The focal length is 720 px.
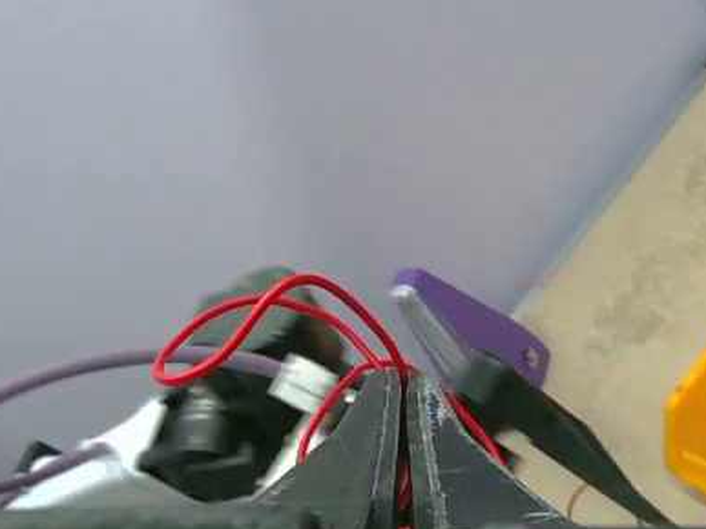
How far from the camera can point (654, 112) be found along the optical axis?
3.131ft

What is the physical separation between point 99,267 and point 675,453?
0.567m

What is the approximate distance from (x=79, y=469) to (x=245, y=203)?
35.6 centimetres

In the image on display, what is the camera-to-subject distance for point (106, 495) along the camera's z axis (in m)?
0.470

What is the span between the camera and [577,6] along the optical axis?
87.0cm

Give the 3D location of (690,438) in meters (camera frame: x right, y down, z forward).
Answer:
(0.282, 0.145, 0.570)

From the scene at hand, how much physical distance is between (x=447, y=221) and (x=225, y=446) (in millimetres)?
543

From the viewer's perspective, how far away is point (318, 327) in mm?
349

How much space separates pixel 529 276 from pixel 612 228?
13.0 cm

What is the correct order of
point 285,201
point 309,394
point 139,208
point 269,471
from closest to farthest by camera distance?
1. point 309,394
2. point 269,471
3. point 139,208
4. point 285,201

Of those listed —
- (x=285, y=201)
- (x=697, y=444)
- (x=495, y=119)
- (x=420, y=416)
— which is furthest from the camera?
(x=495, y=119)

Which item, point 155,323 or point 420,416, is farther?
point 155,323

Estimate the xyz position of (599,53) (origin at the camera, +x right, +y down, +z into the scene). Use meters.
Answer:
(0.312, -0.267, 0.898)

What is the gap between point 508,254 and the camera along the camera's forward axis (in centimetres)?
91.9

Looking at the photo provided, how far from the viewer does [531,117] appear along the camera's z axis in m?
0.884

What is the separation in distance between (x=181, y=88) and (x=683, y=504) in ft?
1.972

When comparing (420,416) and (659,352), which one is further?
(659,352)

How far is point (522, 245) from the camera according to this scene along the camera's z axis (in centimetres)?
92.4

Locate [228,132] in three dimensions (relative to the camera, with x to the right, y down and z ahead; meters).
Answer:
(-0.125, -0.134, 0.752)

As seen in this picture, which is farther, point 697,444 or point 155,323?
point 155,323

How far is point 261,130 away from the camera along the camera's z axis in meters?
0.764

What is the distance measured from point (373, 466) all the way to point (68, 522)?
0.198 feet

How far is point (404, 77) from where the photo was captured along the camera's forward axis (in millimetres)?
808
